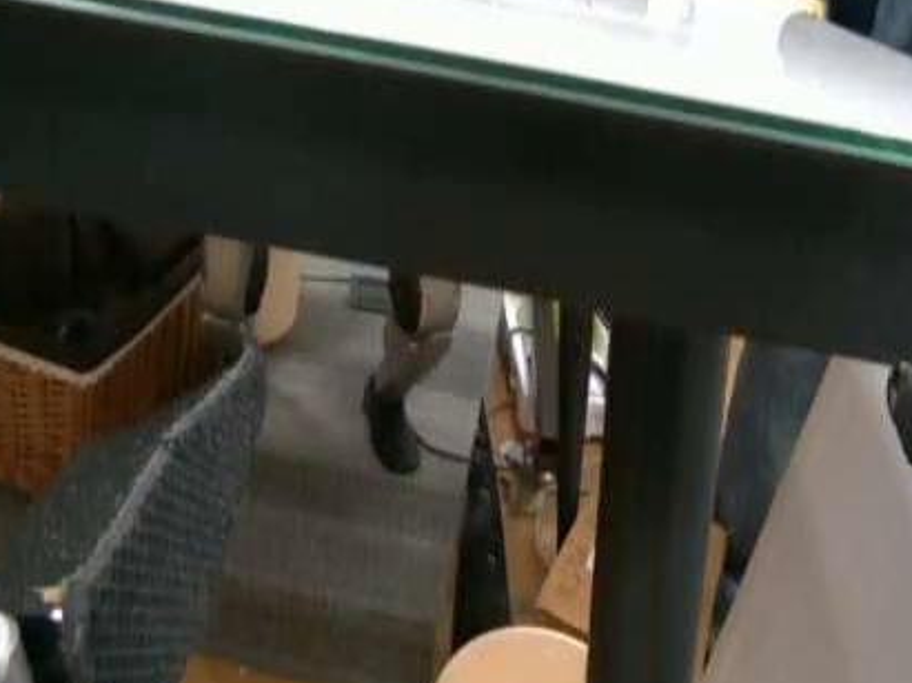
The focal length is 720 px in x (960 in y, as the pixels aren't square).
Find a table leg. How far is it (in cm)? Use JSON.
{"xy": [666, 371], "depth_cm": 26.6}
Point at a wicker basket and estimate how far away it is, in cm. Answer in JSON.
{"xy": [5, 411], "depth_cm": 101.2}
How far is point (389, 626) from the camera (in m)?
0.996
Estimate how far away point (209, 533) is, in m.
0.097
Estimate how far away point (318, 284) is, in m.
1.715
